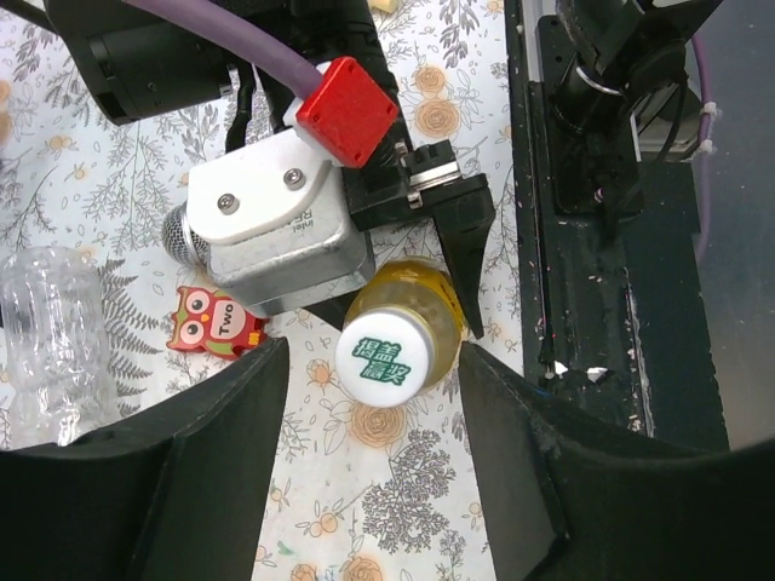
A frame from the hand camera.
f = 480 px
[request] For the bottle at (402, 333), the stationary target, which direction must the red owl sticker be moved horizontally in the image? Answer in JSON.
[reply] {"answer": "right"}
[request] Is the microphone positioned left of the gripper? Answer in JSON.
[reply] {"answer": true}
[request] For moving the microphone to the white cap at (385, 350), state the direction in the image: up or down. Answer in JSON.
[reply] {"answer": "down"}
